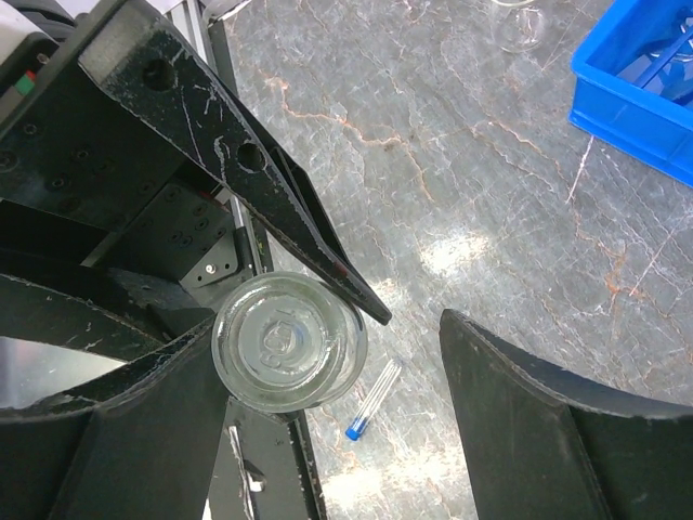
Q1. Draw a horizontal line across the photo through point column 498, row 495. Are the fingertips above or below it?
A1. above

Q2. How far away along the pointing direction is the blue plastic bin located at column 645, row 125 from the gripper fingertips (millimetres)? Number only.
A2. 185

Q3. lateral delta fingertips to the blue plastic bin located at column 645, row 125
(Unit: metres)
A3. 0.218 to the right

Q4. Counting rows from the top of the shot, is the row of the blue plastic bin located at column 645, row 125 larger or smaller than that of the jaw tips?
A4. smaller

